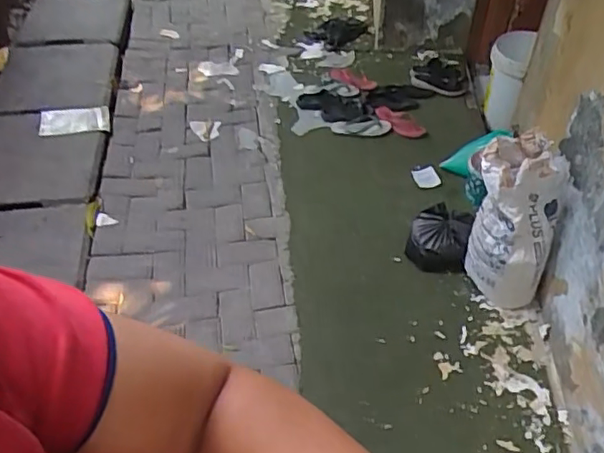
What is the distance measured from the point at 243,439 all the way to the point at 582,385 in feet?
4.54

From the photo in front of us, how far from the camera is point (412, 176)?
2464mm

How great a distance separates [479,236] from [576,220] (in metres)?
0.28

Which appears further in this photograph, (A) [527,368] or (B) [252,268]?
(B) [252,268]

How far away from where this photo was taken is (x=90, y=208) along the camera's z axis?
8.818 feet

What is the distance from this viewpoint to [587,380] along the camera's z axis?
1.44 meters

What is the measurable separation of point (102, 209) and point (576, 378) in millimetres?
2074

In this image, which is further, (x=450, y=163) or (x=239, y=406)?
(x=450, y=163)

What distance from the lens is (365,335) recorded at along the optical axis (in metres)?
1.85

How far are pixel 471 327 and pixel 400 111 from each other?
4.680ft

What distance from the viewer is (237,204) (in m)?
2.58

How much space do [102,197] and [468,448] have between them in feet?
6.57

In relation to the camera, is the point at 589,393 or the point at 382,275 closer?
the point at 589,393

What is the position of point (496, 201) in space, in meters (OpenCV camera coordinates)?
(0.562, -0.074, 1.632)

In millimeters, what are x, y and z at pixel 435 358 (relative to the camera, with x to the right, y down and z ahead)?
(402, 394, 1701)

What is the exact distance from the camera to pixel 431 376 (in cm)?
167.9

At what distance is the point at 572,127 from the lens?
1.59 metres

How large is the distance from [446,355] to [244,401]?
1.46 metres

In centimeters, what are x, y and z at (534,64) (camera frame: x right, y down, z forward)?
(85.7, -59.5, 206.9)

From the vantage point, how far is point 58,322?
0.993 ft

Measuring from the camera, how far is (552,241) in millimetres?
1689

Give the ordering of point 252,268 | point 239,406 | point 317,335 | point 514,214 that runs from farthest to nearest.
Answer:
point 252,268, point 317,335, point 514,214, point 239,406

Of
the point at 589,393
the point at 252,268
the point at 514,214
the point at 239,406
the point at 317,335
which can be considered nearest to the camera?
the point at 239,406
